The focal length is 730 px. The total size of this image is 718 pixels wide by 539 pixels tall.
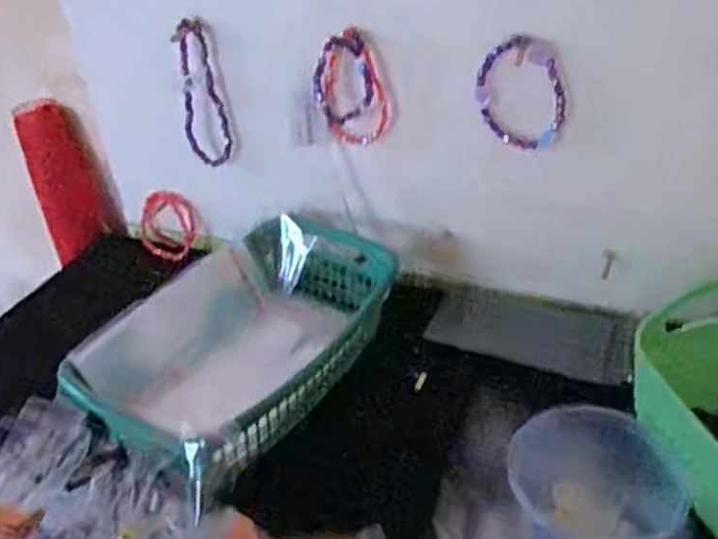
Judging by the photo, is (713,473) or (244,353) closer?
(713,473)

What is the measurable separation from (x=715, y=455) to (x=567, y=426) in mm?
88

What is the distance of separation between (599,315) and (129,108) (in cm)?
47.9

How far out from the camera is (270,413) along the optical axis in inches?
18.96

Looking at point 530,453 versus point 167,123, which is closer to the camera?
point 530,453

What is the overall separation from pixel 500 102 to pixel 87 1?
0.38 meters

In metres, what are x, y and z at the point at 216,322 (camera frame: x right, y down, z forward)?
(-0.112, 0.042, 0.569)

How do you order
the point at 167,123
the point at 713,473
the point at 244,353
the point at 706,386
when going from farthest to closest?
1. the point at 167,123
2. the point at 244,353
3. the point at 706,386
4. the point at 713,473

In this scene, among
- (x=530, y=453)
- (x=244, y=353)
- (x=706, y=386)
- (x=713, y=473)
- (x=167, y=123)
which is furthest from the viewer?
(x=167, y=123)

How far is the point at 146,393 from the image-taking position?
521 mm

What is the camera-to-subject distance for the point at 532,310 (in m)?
0.61

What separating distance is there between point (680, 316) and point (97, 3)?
54.2cm

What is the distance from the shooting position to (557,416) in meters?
0.45

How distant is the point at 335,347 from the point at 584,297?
0.713ft

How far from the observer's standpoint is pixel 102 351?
0.51m

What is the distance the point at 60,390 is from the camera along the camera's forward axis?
48.0 centimetres

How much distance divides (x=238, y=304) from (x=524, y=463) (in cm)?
25.7

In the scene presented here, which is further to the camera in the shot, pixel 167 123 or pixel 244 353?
pixel 167 123

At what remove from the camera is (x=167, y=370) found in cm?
53.6

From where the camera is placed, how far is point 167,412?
0.53m

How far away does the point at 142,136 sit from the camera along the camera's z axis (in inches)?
28.60

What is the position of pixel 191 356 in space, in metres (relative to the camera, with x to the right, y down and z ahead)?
(-0.127, 0.066, 0.550)

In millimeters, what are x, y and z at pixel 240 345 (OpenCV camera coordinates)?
(-93, 60, 571)
